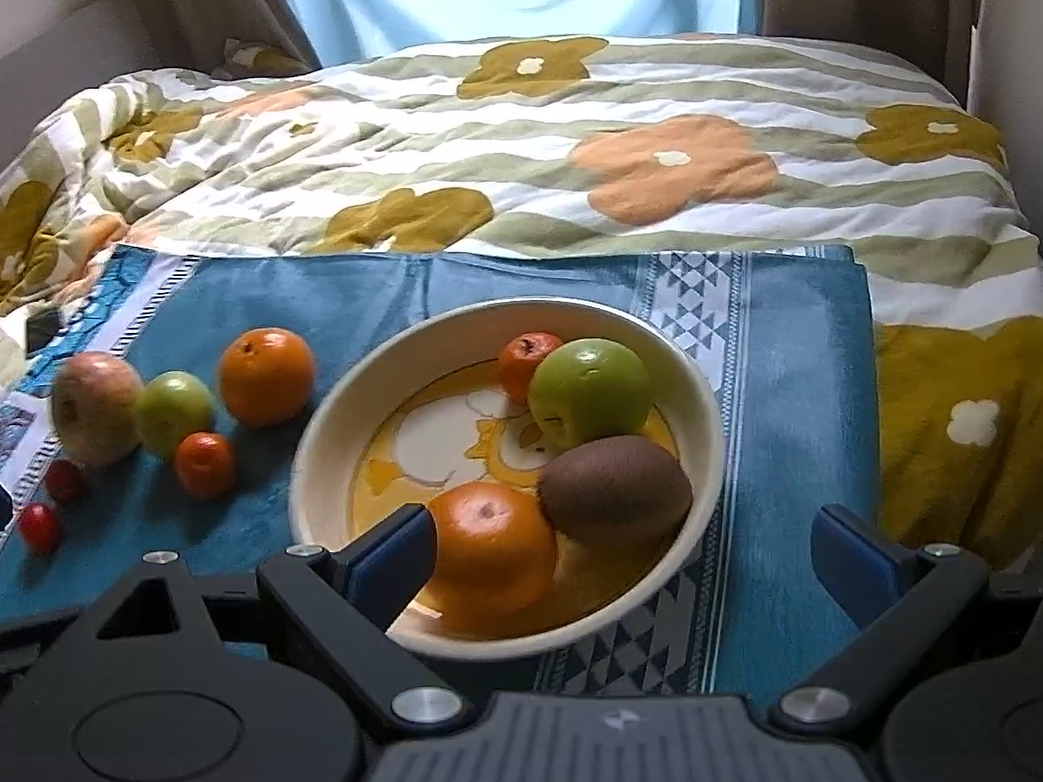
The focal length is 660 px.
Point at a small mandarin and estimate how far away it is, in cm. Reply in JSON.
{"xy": [526, 362], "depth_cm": 32.8}
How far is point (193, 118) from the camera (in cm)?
117.9
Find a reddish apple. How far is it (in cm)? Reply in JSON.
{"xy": [96, 406], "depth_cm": 30.5}
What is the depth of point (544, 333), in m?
0.359
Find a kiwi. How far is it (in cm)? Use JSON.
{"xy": [615, 491], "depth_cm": 25.7}
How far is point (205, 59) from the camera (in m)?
1.536
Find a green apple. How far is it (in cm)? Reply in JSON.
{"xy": [593, 384], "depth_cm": 28.9}
